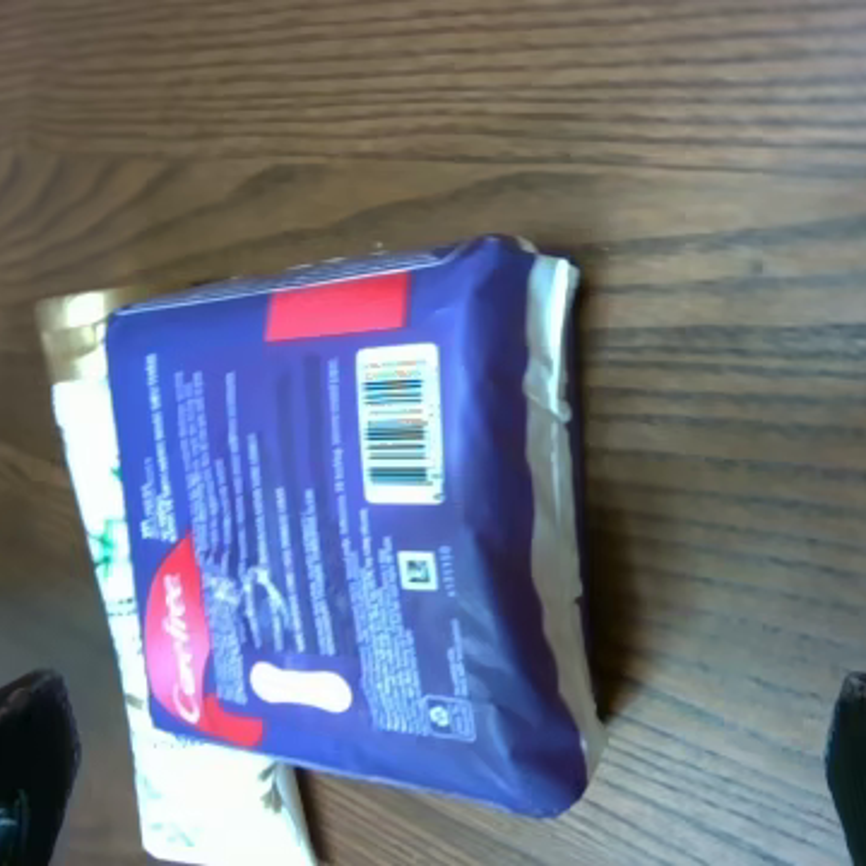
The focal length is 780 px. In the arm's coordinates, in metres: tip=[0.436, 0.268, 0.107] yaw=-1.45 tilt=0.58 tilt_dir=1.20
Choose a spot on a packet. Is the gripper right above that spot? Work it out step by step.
Packet: at (345, 410)
Going straight down, the gripper lands at: (678, 508)
Offset right in the image ≈ -0.058 m
Offset up in the image ≈ 0.026 m
Image right, in the arm's axes = (cos(yaw), sin(yaw)) = (cos(-1.45), sin(-1.45)) = (0.121, -0.993)
Image up, in the arm's axes = (-sin(yaw), cos(yaw)) = (0.993, 0.121)
Move = offset right × image right + offset up × image up = -0.058 × (0.121, -0.993) + 0.026 × (0.993, 0.121) = (0.019, 0.061) m
Goal = tip + move = (0.436, 0.268) + (0.019, 0.061) = (0.455, 0.329) m
Distance to move = √(0.019² + 0.061²) = 0.064 m
Lined up (within 0.02 m)? 0.064 ≥ 0.02, so no
